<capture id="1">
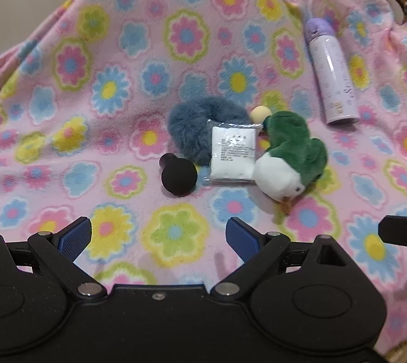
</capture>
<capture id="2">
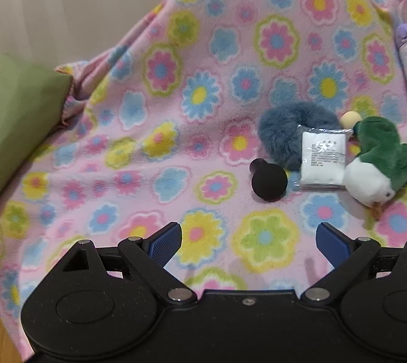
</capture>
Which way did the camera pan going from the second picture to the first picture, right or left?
right
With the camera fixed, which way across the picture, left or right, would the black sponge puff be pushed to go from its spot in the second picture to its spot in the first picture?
left
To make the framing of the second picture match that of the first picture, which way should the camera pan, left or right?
right
